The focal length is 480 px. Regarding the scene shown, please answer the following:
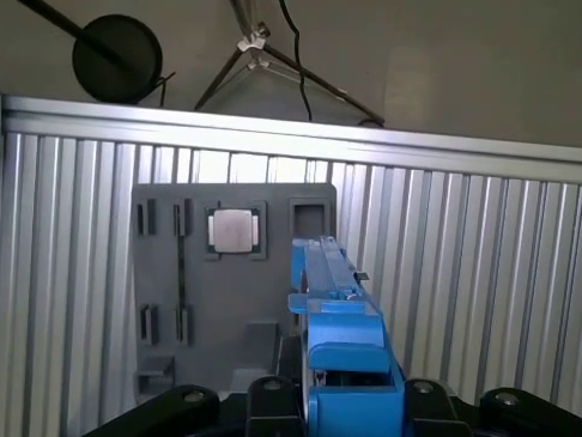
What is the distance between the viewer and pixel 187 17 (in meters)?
1.235

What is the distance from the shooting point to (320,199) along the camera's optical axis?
466 millimetres

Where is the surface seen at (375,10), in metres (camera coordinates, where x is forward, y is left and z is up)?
(1.243, -0.225, 0.554)

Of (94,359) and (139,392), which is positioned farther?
(94,359)

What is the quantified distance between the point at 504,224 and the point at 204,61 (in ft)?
3.198

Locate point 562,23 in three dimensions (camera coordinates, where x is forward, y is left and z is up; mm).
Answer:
(1251, -729, 525)

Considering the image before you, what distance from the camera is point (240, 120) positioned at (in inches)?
18.63

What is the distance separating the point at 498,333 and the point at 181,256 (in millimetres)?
335

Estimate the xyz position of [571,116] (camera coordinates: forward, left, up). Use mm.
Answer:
(1264, -757, 274)

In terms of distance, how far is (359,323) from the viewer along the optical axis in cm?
12.3

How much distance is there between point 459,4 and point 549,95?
34.4cm

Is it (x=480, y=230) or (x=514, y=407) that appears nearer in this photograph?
(x=514, y=407)

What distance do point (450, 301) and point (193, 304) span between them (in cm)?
26.4

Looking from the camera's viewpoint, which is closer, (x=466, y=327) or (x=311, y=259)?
(x=311, y=259)

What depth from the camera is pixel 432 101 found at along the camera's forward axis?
125.9cm

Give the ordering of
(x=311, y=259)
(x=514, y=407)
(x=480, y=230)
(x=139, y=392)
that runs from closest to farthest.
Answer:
1. (x=514, y=407)
2. (x=311, y=259)
3. (x=139, y=392)
4. (x=480, y=230)

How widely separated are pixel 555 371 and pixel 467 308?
0.383 ft

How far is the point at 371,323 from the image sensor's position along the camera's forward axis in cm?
12.3

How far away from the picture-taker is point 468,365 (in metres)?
0.495

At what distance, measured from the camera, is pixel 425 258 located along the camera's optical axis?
48.9 cm

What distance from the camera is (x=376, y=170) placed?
1.585 feet

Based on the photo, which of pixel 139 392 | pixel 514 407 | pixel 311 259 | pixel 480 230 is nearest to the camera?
pixel 514 407

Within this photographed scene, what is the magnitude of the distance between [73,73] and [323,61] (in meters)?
0.670
